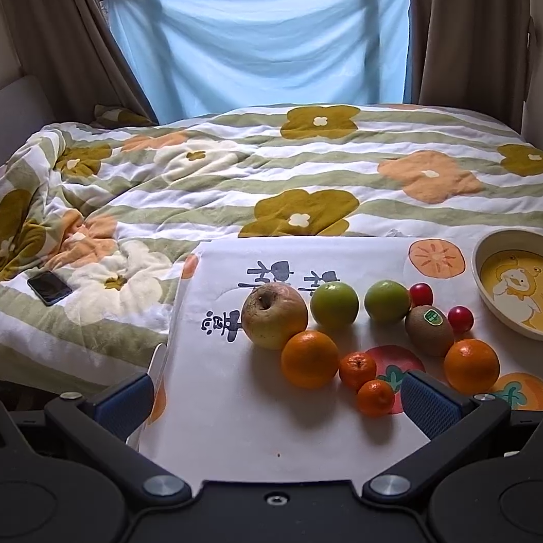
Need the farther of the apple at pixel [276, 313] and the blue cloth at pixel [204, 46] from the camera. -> The blue cloth.
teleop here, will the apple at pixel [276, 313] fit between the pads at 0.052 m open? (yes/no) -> No.
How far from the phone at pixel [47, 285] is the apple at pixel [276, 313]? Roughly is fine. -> 0.74 m.
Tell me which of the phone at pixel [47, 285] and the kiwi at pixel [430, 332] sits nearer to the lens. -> The kiwi.
